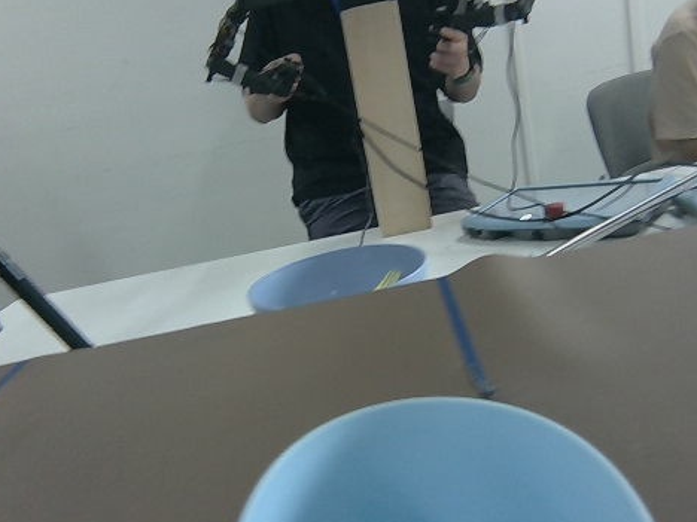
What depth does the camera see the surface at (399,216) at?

The estimated depth of the surface at (399,216) from the camera is 122.3 centimeters.

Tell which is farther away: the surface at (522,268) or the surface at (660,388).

As for the surface at (522,268) and the surface at (660,388), the farther away is the surface at (522,268).

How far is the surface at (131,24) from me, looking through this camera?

Looking through the camera, the surface at (131,24) is about 233.5 centimeters away.

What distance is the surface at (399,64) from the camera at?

Along the camera's viewing axis, the surface at (399,64) is 116.4 centimeters out.

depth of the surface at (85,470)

The distance between the lens and the surface at (85,470) is 44.1 centimeters.

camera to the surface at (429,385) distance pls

The surface at (429,385) has a depth from the camera of 44.9 centimeters.

